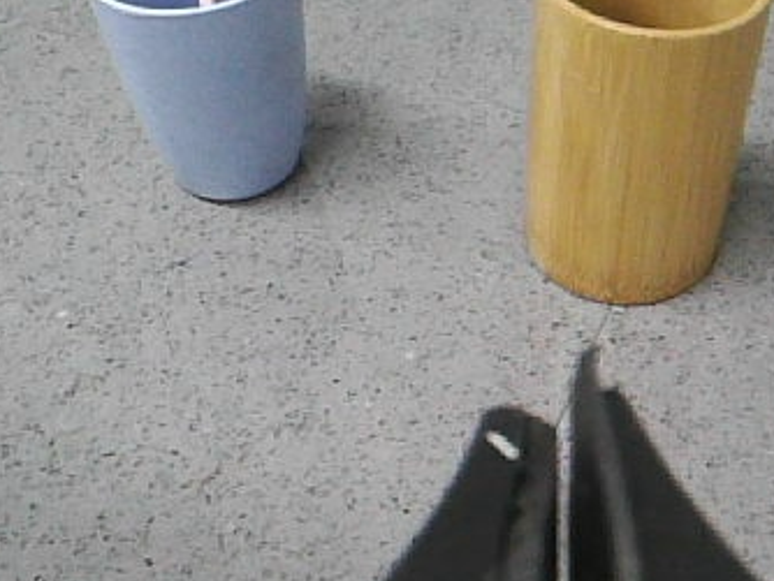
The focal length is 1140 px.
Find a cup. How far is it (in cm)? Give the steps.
Location: (212, 75)
Edges: (111, 57), (303, 43)
Span in pixels = √((303 - 111)² + (57 - 43)²) = 193 px
True span ≈ 7.0 cm
Distance = focal length × true span / span in pixels = 1140 × 7.0 / 193 = 41.3 cm
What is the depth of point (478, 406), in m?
0.41
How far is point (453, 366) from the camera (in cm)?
42.2
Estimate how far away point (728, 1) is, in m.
0.41
